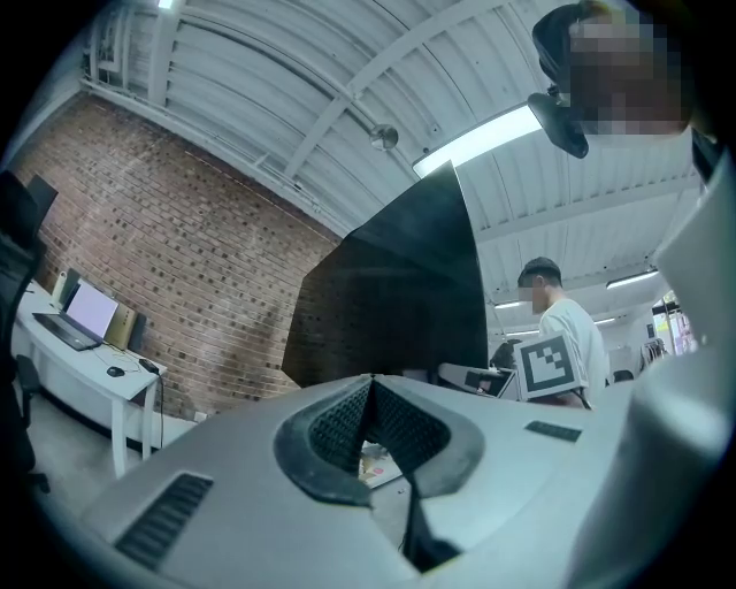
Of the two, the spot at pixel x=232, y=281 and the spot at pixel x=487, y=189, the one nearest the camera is the spot at pixel x=232, y=281.
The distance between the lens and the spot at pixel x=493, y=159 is 1.1 meters.
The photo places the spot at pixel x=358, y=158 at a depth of 1.4 meters.
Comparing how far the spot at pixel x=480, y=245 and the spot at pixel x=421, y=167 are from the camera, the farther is the spot at pixel x=480, y=245.
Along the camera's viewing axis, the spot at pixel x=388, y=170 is 1.5 meters out.
